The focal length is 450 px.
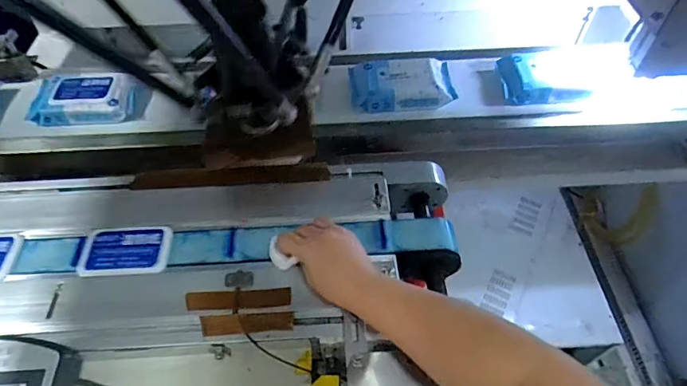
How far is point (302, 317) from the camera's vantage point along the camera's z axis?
1.751 ft

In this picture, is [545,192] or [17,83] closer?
[17,83]

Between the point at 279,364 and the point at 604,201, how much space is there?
3.341ft

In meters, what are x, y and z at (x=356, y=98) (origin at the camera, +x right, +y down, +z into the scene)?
(0.023, -0.164, 0.783)

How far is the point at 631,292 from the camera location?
3.810ft

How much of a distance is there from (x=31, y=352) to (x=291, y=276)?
0.948 feet

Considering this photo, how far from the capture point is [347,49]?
4.021 feet

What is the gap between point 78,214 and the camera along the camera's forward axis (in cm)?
62.4

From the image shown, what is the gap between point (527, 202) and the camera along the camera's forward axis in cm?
118.3

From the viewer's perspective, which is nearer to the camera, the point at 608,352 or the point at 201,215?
the point at 201,215

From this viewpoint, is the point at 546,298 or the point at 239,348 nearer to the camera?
the point at 239,348

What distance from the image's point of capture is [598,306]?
40.30 inches

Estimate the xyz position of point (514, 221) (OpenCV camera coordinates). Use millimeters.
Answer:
(447, 74, 1178)

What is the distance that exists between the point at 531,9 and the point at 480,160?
19.96 inches

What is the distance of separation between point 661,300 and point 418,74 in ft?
2.729

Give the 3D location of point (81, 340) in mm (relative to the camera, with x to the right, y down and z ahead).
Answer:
(-303, 171, 520)

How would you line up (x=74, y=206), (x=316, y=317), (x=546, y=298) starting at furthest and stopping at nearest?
(x=546, y=298) > (x=74, y=206) > (x=316, y=317)

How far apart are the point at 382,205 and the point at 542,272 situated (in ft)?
2.153

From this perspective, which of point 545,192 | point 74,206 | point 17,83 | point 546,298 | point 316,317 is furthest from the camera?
point 545,192

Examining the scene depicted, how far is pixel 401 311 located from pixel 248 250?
0.789ft

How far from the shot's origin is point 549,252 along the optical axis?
1106mm

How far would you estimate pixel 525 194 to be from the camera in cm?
119.3

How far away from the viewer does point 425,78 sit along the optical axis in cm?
79.3
